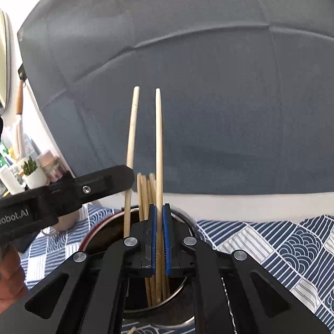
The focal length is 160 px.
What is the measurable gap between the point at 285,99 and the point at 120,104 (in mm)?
283

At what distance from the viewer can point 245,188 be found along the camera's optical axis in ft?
1.002

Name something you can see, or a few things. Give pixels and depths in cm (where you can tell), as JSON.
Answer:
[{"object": "small potted plant", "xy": [34, 175], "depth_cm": 40.2}, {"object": "blue-and-white patterned cloth", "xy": [290, 247]}, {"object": "upright chopstick", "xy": [158, 140]}]

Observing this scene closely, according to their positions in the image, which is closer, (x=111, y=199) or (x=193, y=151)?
(x=193, y=151)

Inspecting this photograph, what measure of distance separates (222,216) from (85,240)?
259 millimetres

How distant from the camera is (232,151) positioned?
269 mm

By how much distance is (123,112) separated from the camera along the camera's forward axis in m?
0.293

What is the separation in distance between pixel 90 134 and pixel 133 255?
1.167ft

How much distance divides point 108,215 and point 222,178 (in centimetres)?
27.7

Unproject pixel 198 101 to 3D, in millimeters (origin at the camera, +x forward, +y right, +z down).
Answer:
(238, 49, -101)

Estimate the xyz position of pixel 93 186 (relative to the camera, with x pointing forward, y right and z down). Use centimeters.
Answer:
(9.5, -4.6, 1.2)

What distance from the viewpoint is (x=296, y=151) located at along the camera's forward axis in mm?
220

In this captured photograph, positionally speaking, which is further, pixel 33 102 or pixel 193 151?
pixel 33 102

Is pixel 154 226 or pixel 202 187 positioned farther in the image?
pixel 202 187

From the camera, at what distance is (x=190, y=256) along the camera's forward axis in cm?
7.4

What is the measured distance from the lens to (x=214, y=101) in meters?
0.229

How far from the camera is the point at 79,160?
0.441m

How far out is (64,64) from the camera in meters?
0.258
